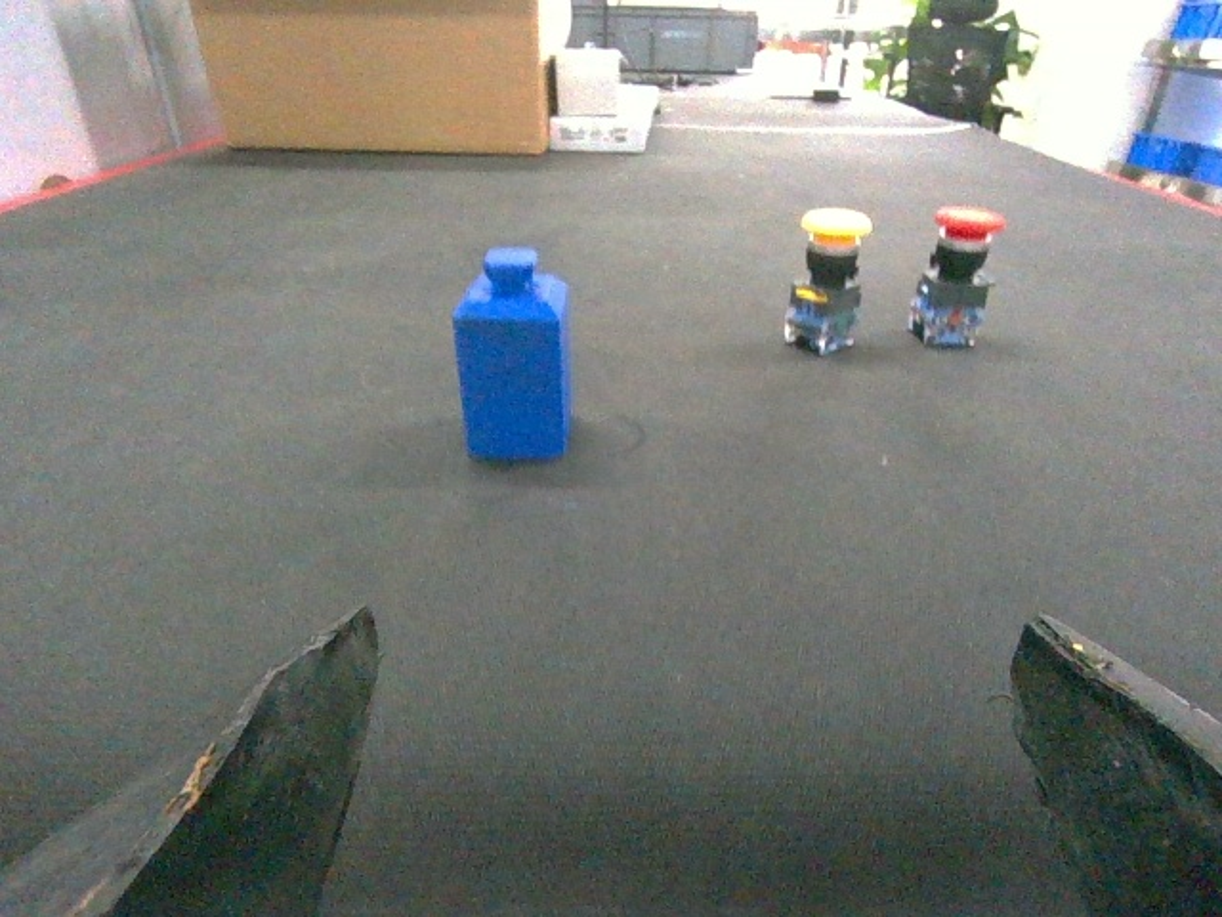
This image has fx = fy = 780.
- How wide does the white box at <587, 71> measure, in inches?
- Around 3.4 inches
- The white box at <587, 71> — depth, in inches?
- Around 43.0 inches
